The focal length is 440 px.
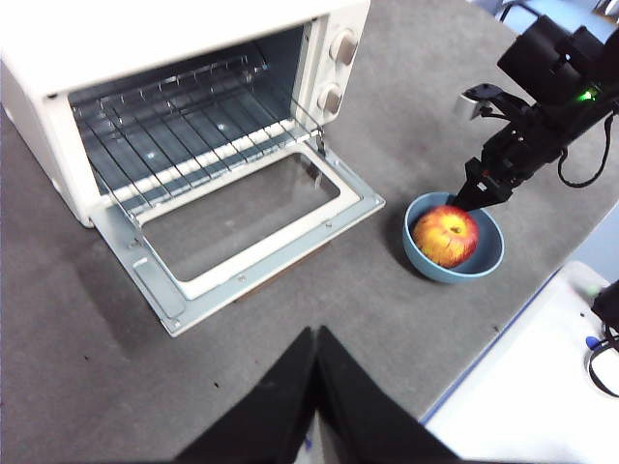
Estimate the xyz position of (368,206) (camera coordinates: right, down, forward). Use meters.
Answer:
(0.063, -0.032, 0.534)

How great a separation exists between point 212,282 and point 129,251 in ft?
0.290

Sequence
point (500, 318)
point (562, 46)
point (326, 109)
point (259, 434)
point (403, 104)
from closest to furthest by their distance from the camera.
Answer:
1. point (259, 434)
2. point (562, 46)
3. point (500, 318)
4. point (326, 109)
5. point (403, 104)

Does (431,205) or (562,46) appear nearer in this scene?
(562,46)

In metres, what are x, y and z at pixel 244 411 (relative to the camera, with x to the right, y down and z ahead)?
(-0.013, 0.031, 0.077)

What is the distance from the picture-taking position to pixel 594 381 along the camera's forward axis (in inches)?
19.64

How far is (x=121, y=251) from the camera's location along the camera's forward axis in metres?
0.439

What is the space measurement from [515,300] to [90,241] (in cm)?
50.6

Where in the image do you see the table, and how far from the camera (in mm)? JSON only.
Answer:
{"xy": [78, 319], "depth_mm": 436}

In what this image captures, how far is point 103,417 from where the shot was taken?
39.2 centimetres

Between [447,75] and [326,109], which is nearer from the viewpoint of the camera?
[326,109]

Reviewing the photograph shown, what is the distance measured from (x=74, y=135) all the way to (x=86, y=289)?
167 millimetres

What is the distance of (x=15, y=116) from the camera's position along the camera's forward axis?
17.78 inches

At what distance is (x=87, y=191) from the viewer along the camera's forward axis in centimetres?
42.9

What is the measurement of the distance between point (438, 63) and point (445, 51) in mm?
49

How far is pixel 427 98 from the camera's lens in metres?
0.755

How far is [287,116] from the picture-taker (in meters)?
0.590

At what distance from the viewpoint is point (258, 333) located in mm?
463
